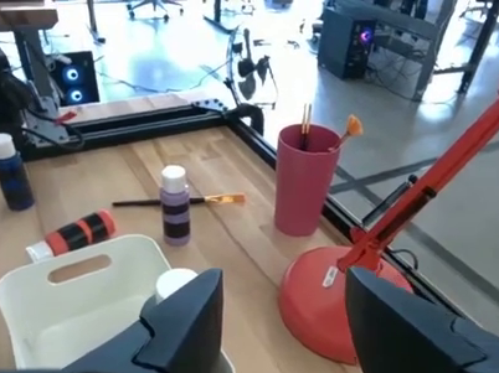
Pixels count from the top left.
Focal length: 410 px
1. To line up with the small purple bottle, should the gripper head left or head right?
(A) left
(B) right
A
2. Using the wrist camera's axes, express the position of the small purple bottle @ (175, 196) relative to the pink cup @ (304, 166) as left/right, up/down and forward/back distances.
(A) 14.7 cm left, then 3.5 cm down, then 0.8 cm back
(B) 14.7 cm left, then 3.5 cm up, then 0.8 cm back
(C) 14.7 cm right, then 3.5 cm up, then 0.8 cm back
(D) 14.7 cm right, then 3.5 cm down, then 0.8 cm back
A
